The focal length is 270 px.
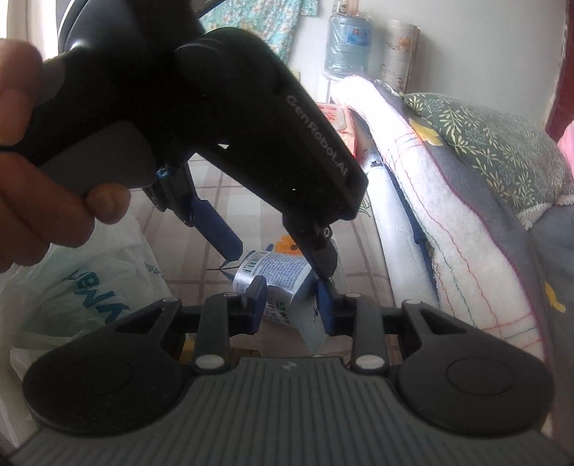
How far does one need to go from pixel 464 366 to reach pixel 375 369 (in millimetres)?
23

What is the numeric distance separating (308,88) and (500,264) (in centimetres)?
174.9

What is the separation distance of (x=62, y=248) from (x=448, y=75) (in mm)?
2144

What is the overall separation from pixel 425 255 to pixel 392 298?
0.05 m

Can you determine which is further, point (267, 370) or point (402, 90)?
point (402, 90)

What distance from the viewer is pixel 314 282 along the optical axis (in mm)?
140

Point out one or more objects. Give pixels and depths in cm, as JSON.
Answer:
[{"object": "cup", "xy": [282, 283], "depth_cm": 13.6}, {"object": "crumpled white plastic bag", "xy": [85, 287], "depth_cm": 12.6}]

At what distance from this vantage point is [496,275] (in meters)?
0.16

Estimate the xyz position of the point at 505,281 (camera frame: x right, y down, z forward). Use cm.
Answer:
(16.6, 3.9, 15.8)

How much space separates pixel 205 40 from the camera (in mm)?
70

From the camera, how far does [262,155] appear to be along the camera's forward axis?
105 millimetres

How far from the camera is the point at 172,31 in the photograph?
0.232 feet

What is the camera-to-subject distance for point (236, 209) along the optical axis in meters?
0.30

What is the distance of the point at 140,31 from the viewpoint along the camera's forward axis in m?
0.06

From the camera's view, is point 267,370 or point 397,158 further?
point 397,158

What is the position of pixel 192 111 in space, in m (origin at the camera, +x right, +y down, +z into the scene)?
(-0.036, -0.046, 0.092)

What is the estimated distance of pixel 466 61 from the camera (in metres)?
1.34
